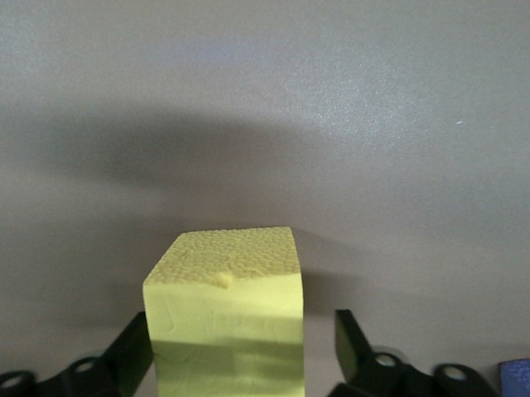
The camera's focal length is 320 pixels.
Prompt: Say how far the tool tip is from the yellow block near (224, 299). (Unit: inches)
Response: 2.4 in

